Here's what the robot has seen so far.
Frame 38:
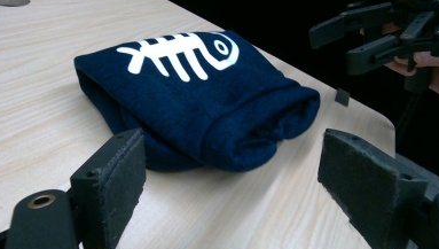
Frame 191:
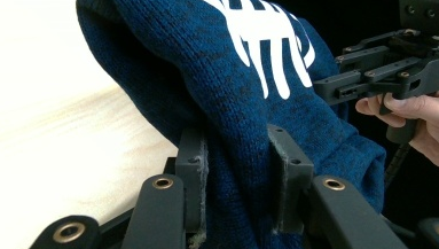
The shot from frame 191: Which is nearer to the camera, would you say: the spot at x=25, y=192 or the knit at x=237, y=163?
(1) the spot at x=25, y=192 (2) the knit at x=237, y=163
(2) the knit at x=237, y=163
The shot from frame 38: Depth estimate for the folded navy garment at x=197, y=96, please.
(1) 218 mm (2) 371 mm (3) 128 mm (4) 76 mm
(1) 218 mm
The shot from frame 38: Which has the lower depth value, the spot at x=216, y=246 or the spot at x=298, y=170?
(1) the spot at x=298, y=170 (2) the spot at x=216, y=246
(2) the spot at x=216, y=246
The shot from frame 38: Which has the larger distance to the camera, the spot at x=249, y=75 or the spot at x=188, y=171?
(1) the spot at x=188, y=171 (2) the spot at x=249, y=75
(2) the spot at x=249, y=75
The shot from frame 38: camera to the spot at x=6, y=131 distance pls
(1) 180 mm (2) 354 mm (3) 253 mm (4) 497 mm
(1) 180 mm
